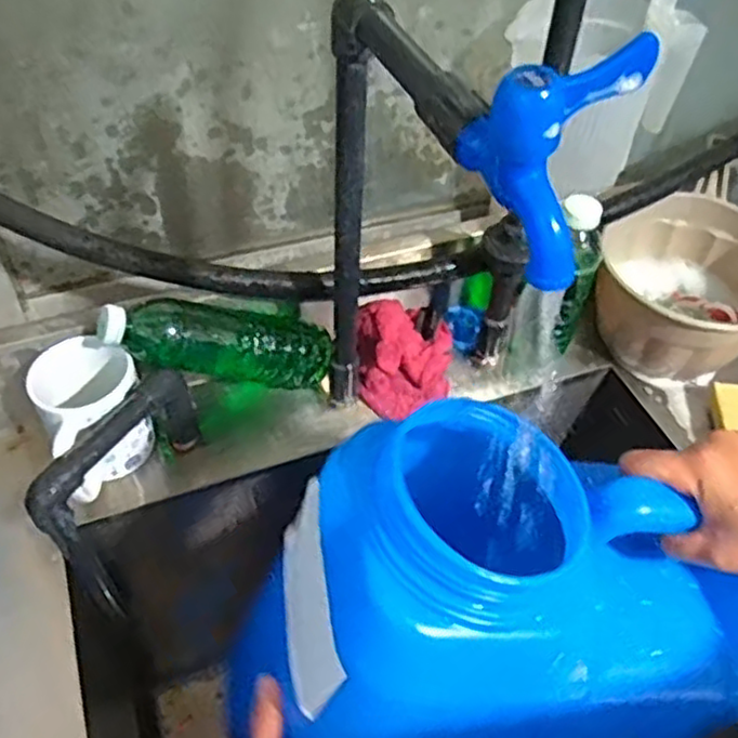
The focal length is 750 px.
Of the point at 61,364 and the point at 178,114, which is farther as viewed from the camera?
the point at 178,114

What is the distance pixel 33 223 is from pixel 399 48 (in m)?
0.340

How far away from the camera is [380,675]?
0.385m

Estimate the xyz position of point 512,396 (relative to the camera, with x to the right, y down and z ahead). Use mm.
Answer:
(143, 28, 746)

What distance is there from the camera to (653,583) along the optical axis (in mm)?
464

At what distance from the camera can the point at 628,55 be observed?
0.291m

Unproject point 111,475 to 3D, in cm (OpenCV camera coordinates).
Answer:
(-21.6, 8.9, 62.8)

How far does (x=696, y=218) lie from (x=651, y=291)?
0.082 m

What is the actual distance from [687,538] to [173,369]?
1.323 ft

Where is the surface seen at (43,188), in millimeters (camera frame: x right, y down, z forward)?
(-291, -161, 669)

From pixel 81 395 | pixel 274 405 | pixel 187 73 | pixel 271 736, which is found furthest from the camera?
pixel 274 405

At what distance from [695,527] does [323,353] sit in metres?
0.352

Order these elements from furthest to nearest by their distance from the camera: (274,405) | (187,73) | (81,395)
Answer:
(274,405) > (187,73) > (81,395)

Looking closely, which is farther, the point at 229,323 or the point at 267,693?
the point at 229,323

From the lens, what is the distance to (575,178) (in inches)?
31.03

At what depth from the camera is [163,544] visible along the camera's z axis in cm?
88.6

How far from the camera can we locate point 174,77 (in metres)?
0.640

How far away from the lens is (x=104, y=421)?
0.569 metres

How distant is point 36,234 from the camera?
0.584 m

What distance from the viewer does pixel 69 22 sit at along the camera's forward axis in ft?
1.927

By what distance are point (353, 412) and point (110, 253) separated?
252mm

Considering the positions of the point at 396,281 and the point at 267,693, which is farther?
the point at 396,281

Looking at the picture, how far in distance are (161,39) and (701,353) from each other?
53.4 cm
